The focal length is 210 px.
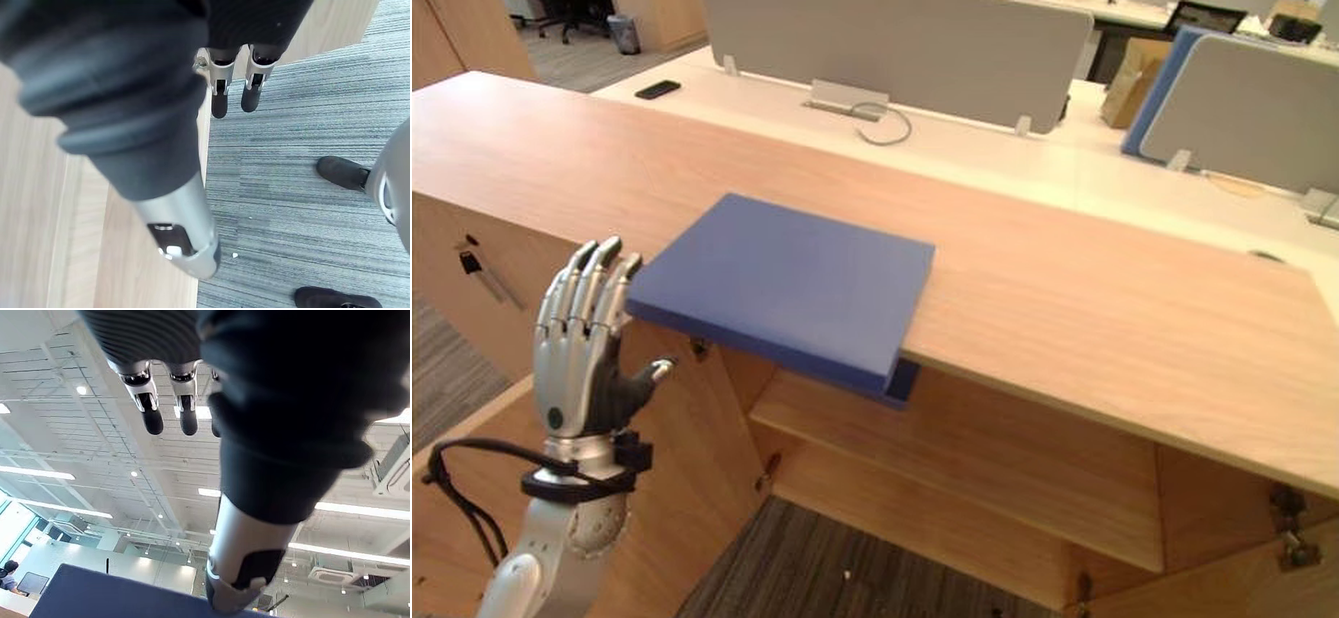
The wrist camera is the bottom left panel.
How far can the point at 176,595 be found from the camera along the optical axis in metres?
0.144

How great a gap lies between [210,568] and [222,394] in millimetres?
81

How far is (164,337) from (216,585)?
109 millimetres

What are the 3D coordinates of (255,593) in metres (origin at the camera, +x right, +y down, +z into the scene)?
(0.026, 0.067, 0.108)

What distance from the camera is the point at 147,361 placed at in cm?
8.7

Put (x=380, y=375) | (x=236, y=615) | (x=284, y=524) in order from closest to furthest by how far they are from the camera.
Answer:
(x=380, y=375)
(x=284, y=524)
(x=236, y=615)

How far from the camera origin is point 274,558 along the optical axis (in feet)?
0.272

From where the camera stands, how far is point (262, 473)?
2.34 inches

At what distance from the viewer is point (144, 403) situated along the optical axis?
16.3cm

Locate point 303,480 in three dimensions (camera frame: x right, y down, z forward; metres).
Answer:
(0.029, 0.005, 0.060)

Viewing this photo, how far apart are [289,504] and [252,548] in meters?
0.023

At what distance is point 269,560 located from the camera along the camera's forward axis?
0.081 m

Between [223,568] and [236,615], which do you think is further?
[236,615]

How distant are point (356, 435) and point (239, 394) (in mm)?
31

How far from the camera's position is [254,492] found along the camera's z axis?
63 millimetres

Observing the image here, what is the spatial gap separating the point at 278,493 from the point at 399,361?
40 mm

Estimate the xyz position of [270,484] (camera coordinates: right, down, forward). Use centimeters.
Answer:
(1.9, 0.6, 6.1)

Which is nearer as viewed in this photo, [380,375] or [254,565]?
[380,375]

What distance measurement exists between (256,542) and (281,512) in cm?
1.5

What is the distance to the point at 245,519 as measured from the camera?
7.0 cm

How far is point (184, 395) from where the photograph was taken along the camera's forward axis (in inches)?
5.93

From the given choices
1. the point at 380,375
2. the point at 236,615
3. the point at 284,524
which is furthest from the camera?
the point at 236,615

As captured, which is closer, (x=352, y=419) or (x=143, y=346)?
(x=352, y=419)
